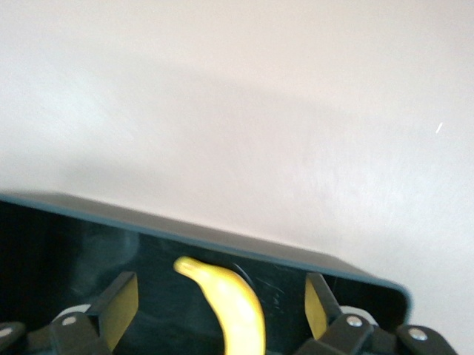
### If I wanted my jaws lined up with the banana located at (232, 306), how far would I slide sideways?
0.4 centimeters to the right.

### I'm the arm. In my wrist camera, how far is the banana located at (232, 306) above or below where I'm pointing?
5.8 centimeters down.

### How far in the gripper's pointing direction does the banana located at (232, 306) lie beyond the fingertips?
8.6 centimeters.

